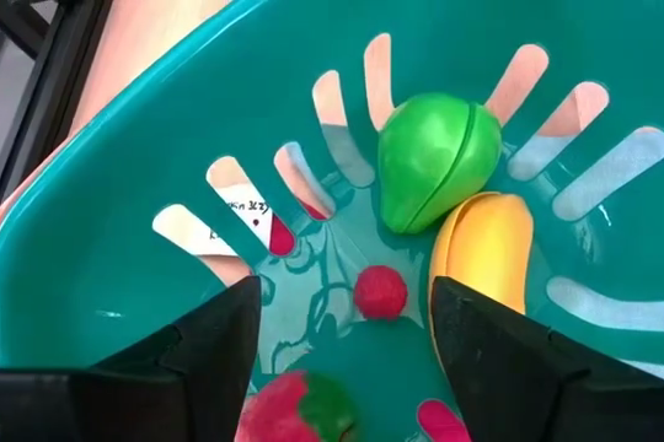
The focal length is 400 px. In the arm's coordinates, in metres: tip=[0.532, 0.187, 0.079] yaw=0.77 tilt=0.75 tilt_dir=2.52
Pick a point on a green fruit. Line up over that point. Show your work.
Green fruit: pixel (437, 146)
Going straight down, the gripper lands at: (363, 330)
Offset right in the image ≈ 0.034 m
Offset up in the image ≈ 0.064 m
Image right, in the arm's axes = (cos(yaw), sin(yaw)) = (cos(0.77), sin(0.77)) = (0.718, 0.696)
Image up, in the arm's axes = (-sin(yaw), cos(yaw)) = (-0.696, 0.718)
Move = offset right · image right + offset up · image up = 0.034 · (0.718, 0.696) + 0.064 · (-0.696, 0.718) = (-0.020, 0.070) m
Goal = tip + move = (0.532, 0.187) + (-0.020, 0.070) = (0.512, 0.257) m
Length of the move = √((-0.020)² + 0.070²) = 0.073 m
Lined up before the move (within 0.02 m)? 0.073 ≥ 0.02, so no
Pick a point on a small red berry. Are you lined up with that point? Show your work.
Small red berry: pixel (379, 292)
Going straight down, the gripper lands at: (363, 330)
Offset right in the image ≈ 0.008 m
Offset up in the image ≈ 0.014 m
Image right, in the arm's axes = (cos(yaw), sin(yaw)) = (cos(0.77), sin(0.77)) = (0.718, 0.696)
Image up, in the arm's axes = (-sin(yaw), cos(yaw)) = (-0.696, 0.718)
Move = offset right · image right + offset up · image up = 0.008 · (0.718, 0.696) + 0.014 · (-0.696, 0.718) = (-0.004, 0.016) m
Goal = tip + move = (0.532, 0.187) + (-0.004, 0.016) = (0.528, 0.203) m
Length of the move = √((-0.004)² + 0.016²) = 0.016 m
Lined up (within 0.02 m)? 0.016 < 0.02, so yes
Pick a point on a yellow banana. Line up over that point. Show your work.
Yellow banana: pixel (485, 265)
Going straight down, the gripper lands at: (363, 330)
Offset right in the image ≈ 0.048 m
Offset up in the image ≈ 0.018 m
Image right, in the arm's axes = (cos(yaw), sin(yaw)) = (cos(0.77), sin(0.77)) = (0.718, 0.696)
Image up, in the arm's axes = (-sin(yaw), cos(yaw)) = (-0.696, 0.718)
Move = offset right · image right + offset up · image up = 0.048 · (0.718, 0.696) + 0.018 · (-0.696, 0.718) = (0.022, 0.046) m
Goal = tip + move = (0.532, 0.187) + (0.022, 0.046) = (0.554, 0.233) m
Length of the move = √(0.022² + 0.046²) = 0.051 m
Lined up before the move (within 0.02 m)? 0.051 ≥ 0.02, so no
